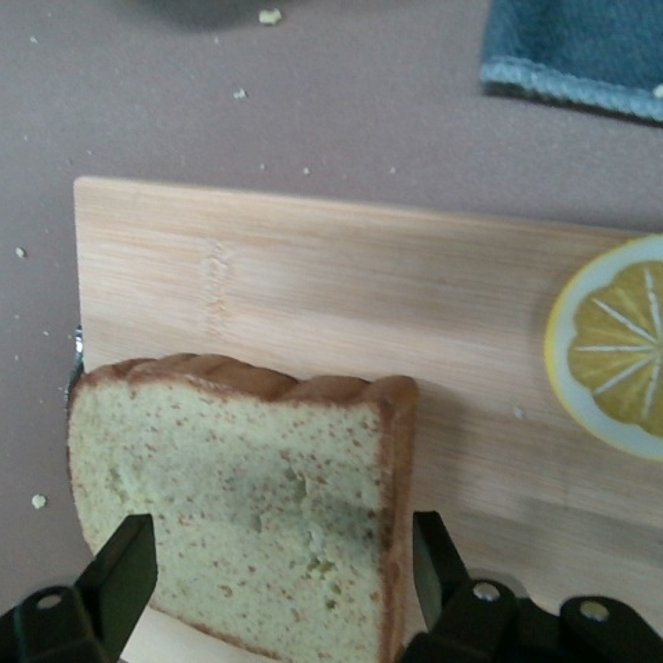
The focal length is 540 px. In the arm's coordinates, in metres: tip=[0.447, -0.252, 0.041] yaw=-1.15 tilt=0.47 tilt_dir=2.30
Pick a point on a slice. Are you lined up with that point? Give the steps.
Slice: at (652, 348)
Where the gripper would land: (304, 504)
Error right in the image ≈ 0.093 m
Error up in the image ≈ 0.060 m
Image right, in the arm's axes = (cos(yaw), sin(yaw)) = (cos(-1.15), sin(-1.15)) = (0.408, -0.913)
Image up, in the arm's axes = (-sin(yaw), cos(yaw)) = (0.913, 0.408)
Move = error right * image right + error up * image up = 0.093 * (0.408, -0.913) + 0.060 * (0.913, 0.408) = (0.093, -0.060) m
Target = tip + move = (0.447, -0.252) + (0.093, -0.060) = (0.540, -0.312) m
Distance to move = sqrt(0.093^2 + (-0.060)^2) = 0.111 m
Lined up (within 0.02 m)? 0.111 >= 0.02, so no
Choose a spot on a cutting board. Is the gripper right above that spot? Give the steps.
Cutting board: at (296, 286)
Where the gripper would land: (304, 504)
Error right in the image ≈ -0.011 m
Error up in the image ≈ 0.069 m
Image right, in the arm's axes = (cos(yaw), sin(yaw)) = (cos(-1.15), sin(-1.15)) = (0.408, -0.913)
Image up, in the arm's axes = (-sin(yaw), cos(yaw)) = (0.913, 0.408)
Move = error right * image right + error up * image up = -0.011 * (0.408, -0.913) + 0.069 * (0.913, 0.408) = (0.059, 0.038) m
Target = tip + move = (0.447, -0.252) + (0.059, 0.038) = (0.506, -0.214) m
Distance to move = sqrt(0.059^2 + 0.038^2) = 0.070 m
Lined up (within 0.02 m)? 0.070 >= 0.02, so no
